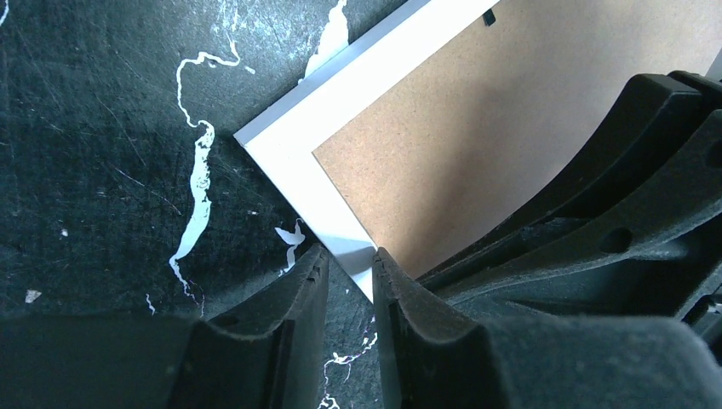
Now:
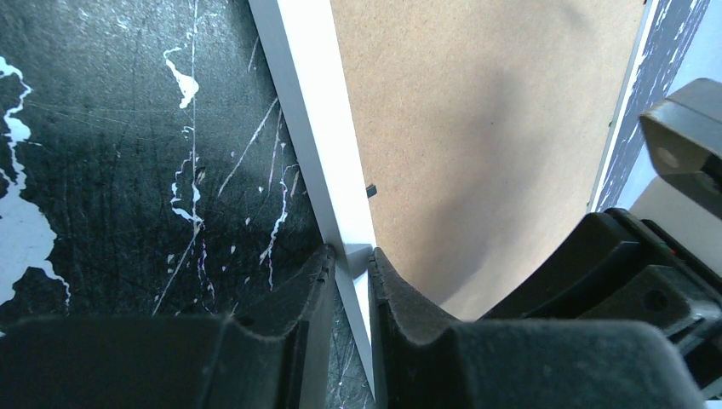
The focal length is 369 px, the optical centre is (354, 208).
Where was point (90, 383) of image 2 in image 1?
on the gripper
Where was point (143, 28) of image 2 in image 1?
out of view
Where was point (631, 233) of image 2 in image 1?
moved
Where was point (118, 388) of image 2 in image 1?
on the gripper
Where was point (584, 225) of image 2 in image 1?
moved
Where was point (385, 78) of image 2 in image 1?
out of view
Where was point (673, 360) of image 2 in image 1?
on the gripper
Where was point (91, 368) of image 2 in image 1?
on the gripper
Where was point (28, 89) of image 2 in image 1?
out of view
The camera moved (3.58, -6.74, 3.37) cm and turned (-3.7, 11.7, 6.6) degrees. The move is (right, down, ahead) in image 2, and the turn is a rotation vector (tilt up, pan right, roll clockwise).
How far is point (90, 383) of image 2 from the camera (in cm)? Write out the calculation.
Match in image 1: it moves with the camera, so can't triangulate
Depth: about 3.0 cm
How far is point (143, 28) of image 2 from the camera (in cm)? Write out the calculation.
Match in image 1: out of view, so can't triangulate
Depth: about 8.1 cm
